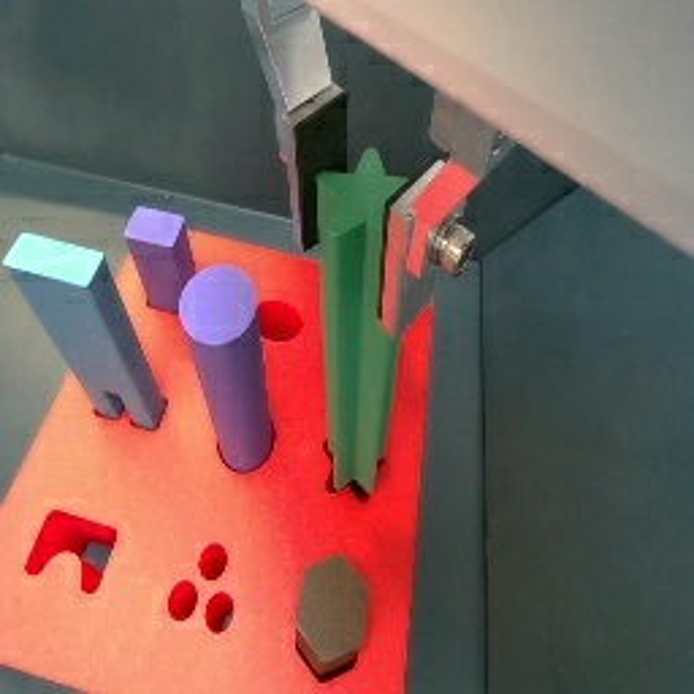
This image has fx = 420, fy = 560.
distance from camera to the spot at pixel x=573, y=196 - 349 mm
the spot at pixel x=288, y=527 distance from lens - 240 mm
which nearer the spot at pixel x=332, y=39 or the spot at pixel x=153, y=191 - the spot at pixel x=332, y=39
